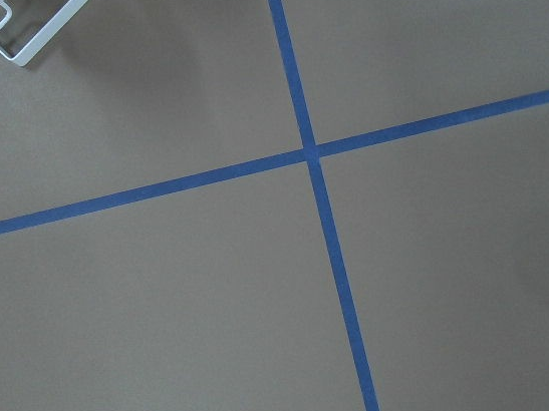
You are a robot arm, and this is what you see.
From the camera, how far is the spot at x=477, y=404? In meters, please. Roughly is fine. ~0.35 m
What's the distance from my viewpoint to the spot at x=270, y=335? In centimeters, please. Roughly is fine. ~36 cm
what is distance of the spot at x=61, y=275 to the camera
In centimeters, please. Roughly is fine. ~37 cm
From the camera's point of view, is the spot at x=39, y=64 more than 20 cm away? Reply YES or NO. YES
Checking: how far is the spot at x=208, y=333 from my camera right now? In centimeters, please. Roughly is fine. ~36 cm
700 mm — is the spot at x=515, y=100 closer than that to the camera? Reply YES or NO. YES
